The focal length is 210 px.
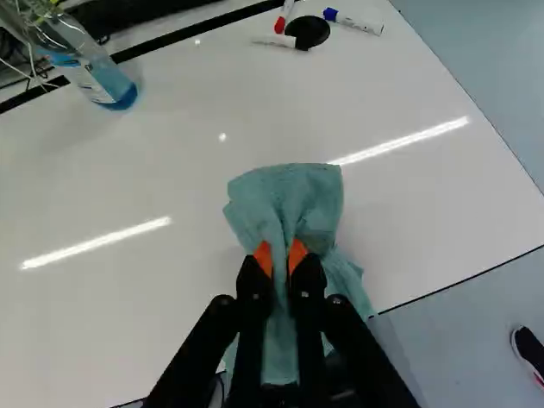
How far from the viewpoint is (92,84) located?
0.344 meters

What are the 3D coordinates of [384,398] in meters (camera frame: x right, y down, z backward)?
(0.044, 0.075, -0.074)

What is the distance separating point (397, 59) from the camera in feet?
1.214

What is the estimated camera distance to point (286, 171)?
0.547ft

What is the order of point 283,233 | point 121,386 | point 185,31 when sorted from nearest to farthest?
point 283,233 < point 121,386 < point 185,31

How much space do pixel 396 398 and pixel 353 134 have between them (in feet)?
1.080

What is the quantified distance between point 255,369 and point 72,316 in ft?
1.174

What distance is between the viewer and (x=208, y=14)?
0.459 meters

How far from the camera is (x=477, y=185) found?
0.285 metres

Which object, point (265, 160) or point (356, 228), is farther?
point (265, 160)

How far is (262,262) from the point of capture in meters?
0.127

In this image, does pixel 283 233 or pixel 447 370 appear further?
pixel 447 370

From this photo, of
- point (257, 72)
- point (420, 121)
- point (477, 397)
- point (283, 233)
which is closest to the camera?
point (283, 233)

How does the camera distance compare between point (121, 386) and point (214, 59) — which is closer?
point (121, 386)

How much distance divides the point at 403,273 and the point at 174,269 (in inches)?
12.33

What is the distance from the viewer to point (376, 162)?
12.33 inches

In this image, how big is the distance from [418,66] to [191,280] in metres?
0.515

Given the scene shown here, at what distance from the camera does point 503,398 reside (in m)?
0.739

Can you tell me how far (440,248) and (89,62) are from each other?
0.576 metres

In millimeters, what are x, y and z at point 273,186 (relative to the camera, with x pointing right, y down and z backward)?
(1, -13, -163)

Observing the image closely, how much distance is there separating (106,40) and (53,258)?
46.6 cm

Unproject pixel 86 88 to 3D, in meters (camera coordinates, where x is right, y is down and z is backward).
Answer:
(-0.311, -0.194, -0.353)

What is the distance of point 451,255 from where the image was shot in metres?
0.260
